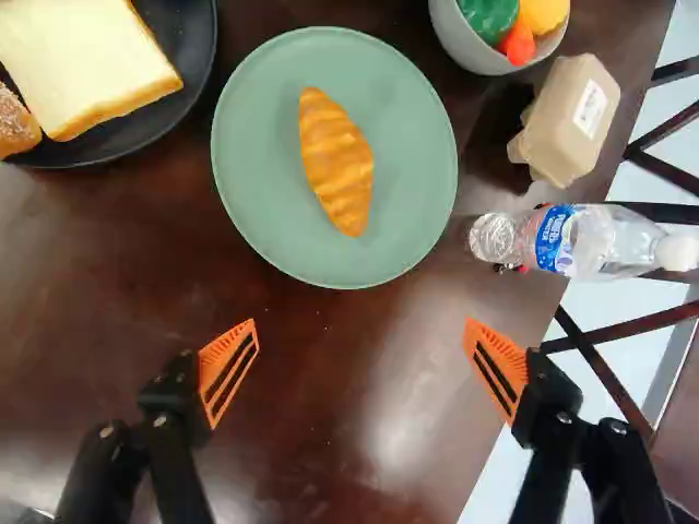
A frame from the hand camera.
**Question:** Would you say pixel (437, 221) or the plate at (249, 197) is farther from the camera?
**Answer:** pixel (437, 221)

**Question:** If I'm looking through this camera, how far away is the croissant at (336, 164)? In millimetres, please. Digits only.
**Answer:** 234

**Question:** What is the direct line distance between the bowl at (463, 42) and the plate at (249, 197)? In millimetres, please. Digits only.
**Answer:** 265

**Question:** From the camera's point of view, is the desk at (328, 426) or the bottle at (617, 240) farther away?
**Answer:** desk

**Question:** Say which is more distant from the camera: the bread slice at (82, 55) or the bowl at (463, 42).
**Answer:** bowl

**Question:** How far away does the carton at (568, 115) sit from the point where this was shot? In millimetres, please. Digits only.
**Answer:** 285

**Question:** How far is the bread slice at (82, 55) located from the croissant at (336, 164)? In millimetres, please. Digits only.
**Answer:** 215

